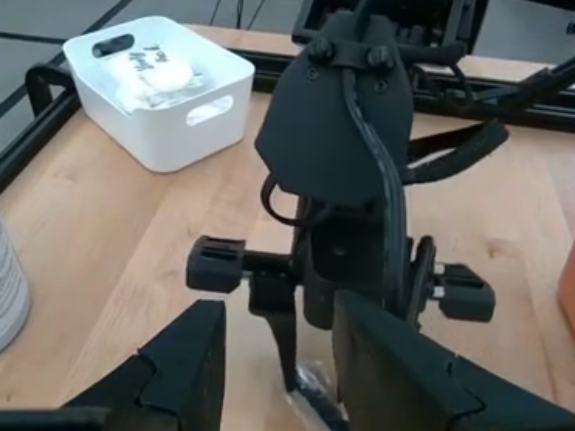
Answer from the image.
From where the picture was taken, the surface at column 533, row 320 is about 0.41 meters away.
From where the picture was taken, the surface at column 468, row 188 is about 0.52 meters away.
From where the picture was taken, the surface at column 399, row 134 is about 0.21 meters away.
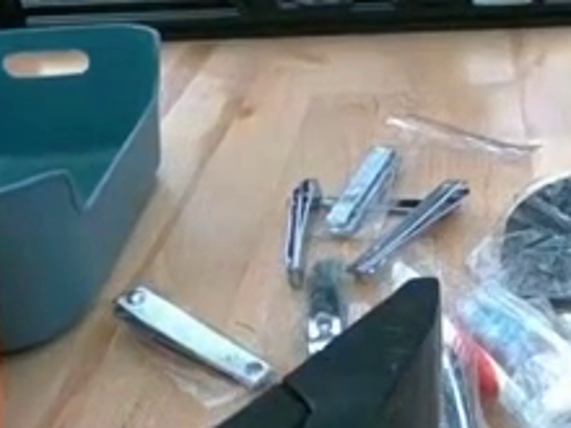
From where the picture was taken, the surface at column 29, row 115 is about 0.52 meters away.
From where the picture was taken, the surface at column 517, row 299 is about 0.33 meters away.
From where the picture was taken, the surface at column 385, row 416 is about 0.07 meters away.
